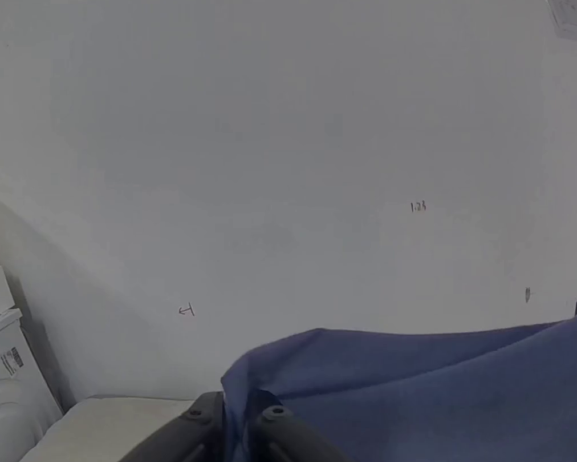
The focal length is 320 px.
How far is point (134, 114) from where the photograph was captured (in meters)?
0.76

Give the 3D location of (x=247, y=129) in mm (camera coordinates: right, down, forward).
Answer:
(-92, -245, 754)

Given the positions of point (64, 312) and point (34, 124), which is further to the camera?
point (64, 312)

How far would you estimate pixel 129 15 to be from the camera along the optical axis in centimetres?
70.4

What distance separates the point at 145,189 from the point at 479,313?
967 mm

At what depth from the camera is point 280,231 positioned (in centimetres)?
79.6

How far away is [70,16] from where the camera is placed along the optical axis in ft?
2.31

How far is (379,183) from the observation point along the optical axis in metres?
0.75

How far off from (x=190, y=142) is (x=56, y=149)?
45.3 cm

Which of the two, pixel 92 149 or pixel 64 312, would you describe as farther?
pixel 64 312

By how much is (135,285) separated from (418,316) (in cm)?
79.5

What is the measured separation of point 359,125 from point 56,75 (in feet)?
2.90

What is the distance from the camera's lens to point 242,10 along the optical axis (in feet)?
2.27

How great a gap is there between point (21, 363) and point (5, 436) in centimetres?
25.7

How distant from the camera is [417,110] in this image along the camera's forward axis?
2.334ft

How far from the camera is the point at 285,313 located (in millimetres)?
835

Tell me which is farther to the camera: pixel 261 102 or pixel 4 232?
pixel 4 232

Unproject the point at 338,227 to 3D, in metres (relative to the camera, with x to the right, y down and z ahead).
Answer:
(0.122, -0.009, 0.782)

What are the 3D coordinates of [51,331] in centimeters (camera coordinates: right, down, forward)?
(-86.8, 36.2, 93.6)

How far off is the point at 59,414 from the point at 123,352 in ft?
1.31

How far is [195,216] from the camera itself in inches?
31.79
